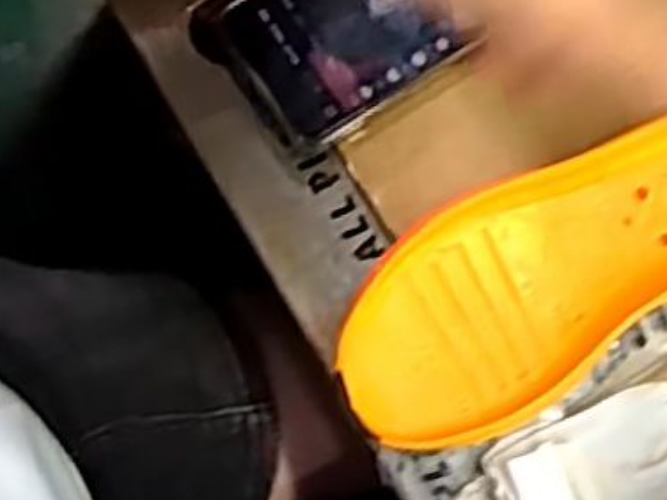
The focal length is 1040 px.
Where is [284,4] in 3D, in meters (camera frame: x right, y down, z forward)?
(-0.021, -0.108, 0.469)

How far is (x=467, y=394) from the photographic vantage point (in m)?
0.426

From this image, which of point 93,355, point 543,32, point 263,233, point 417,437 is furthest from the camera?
point 93,355

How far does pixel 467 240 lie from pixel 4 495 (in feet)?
0.722

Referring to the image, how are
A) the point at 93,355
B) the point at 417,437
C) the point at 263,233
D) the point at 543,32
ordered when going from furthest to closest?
the point at 93,355, the point at 263,233, the point at 417,437, the point at 543,32

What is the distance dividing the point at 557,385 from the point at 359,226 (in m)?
0.114

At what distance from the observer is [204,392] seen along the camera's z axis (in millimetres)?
551

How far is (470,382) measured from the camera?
0.428 m

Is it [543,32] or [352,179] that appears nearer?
[543,32]

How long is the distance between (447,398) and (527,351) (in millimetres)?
40

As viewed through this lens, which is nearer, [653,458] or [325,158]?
[653,458]

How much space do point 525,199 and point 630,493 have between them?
0.132 meters

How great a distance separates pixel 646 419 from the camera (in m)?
0.433

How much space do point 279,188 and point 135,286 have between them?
0.151 metres

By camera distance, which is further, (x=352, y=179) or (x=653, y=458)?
(x=352, y=179)

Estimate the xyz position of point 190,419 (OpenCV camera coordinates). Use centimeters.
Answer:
(-7.5, 9.0, 55.3)

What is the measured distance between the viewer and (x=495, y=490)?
42.1 cm

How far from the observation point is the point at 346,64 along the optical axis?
466 millimetres

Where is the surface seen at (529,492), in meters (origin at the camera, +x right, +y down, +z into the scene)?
(0.081, 0.100, 0.420)

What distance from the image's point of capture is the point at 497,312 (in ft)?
1.431

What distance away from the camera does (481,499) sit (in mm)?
429

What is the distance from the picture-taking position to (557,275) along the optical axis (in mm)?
436

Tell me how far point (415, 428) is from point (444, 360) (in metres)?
0.031
